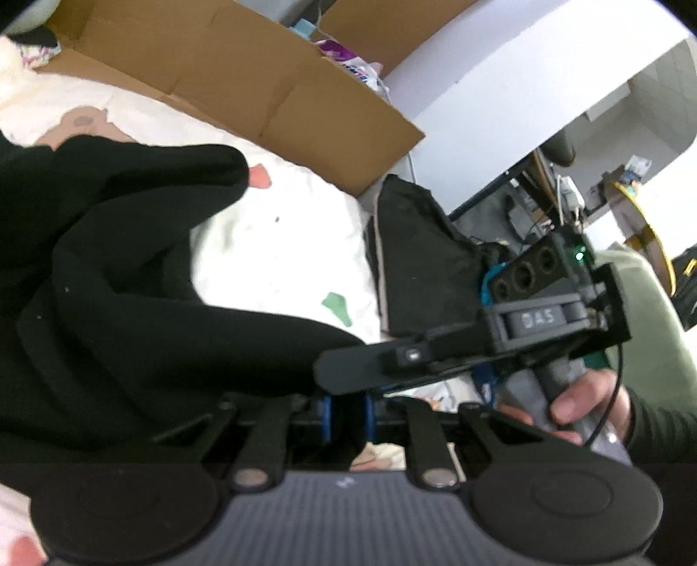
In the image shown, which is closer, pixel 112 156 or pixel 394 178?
pixel 112 156

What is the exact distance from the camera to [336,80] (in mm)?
433

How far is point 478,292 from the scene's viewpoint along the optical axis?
1.974 feet

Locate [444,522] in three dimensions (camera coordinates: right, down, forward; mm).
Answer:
(18, 38, 47)

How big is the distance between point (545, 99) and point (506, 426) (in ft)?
2.136

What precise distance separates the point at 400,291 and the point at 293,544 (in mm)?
440

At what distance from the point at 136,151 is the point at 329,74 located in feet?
1.132

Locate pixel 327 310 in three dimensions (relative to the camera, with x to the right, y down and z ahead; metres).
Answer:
(-0.023, 0.002, 0.402)

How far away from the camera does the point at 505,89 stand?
1.454 feet

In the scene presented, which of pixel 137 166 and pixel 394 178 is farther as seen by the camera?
pixel 394 178

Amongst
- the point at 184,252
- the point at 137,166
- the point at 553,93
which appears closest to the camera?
the point at 137,166

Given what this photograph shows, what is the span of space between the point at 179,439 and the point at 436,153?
2.133 feet

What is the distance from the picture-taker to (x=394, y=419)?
0.095 meters

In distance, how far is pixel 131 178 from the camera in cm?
22.8

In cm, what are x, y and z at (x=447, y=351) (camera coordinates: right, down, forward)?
(3.5, 1.5, 10.7)

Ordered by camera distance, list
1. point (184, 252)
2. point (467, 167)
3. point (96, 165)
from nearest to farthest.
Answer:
point (96, 165)
point (184, 252)
point (467, 167)

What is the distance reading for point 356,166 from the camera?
1.879 feet

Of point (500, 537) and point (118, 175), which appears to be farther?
point (118, 175)

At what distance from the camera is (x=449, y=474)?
0.199 feet

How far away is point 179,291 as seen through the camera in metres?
0.261

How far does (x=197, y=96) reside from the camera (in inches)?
17.92

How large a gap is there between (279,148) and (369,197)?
197 mm

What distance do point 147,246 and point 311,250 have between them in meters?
0.236
